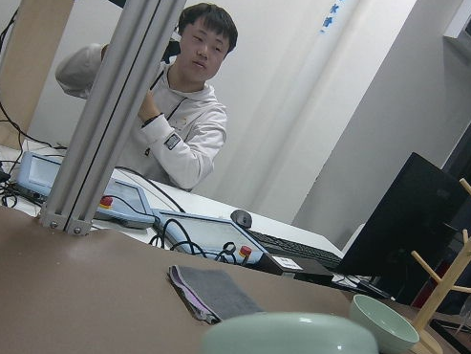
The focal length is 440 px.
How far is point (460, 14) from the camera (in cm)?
237.0
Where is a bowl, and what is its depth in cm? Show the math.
Location: (388, 319)
Endpoints: (357, 295), (406, 350)
Apparent span = sqrt((406 - 357)**2 + (350 - 295)**2) = 74 px
Real span ~ 13.5 cm
Depth = focal length * real span / apparent span = 440 * 13.5 / 74 = 80.3 cm
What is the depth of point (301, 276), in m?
1.120
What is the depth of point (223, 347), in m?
0.125
